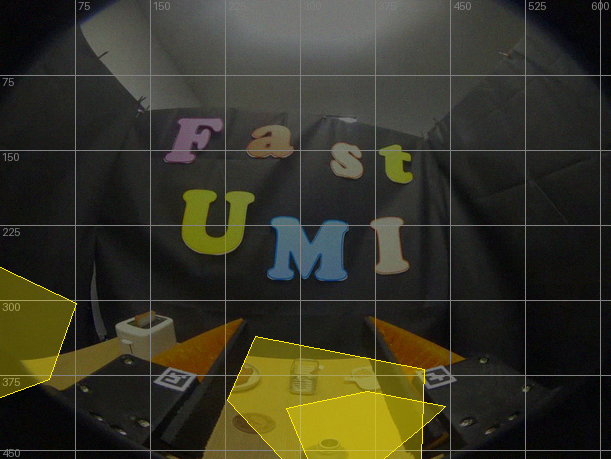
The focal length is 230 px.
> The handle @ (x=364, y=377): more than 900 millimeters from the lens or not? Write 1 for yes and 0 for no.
0
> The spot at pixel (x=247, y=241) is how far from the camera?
approximately 903 millimeters
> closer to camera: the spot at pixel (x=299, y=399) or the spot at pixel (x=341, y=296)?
the spot at pixel (x=299, y=399)
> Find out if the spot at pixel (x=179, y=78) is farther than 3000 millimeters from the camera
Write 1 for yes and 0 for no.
0
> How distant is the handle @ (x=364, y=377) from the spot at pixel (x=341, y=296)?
approximately 390 millimeters
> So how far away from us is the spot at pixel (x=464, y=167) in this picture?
approximately 840 millimeters
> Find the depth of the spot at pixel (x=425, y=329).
approximately 805 millimeters
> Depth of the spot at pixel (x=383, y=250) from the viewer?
approximately 910 millimeters
